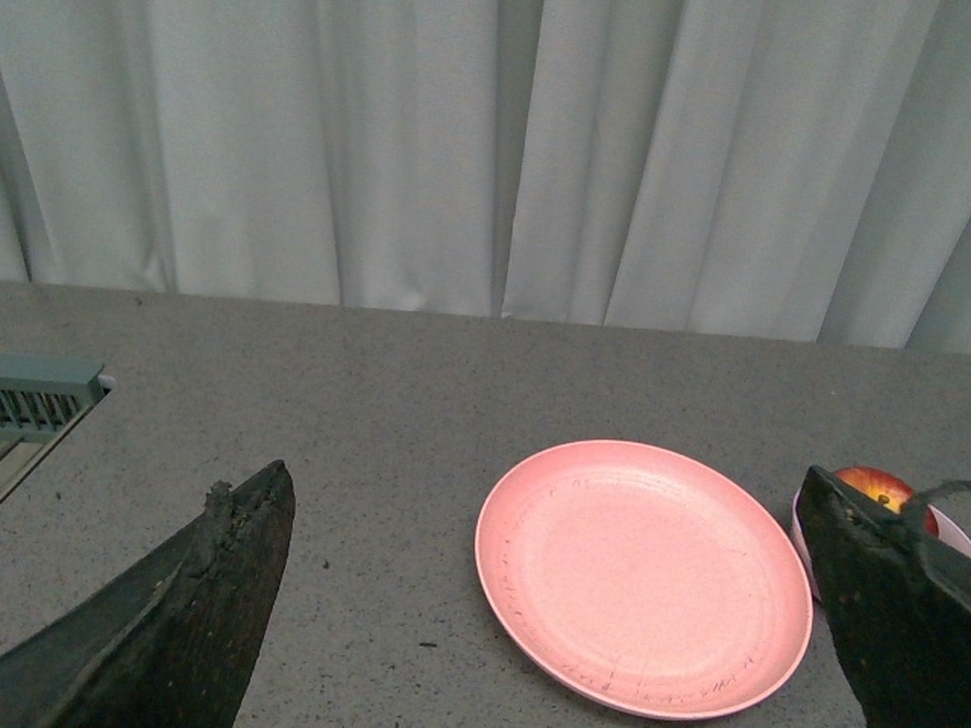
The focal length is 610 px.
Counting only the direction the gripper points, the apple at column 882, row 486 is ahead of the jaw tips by 0.246 m.
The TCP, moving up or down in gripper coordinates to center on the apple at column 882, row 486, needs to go 0.213 m down.
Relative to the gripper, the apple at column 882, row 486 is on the right.
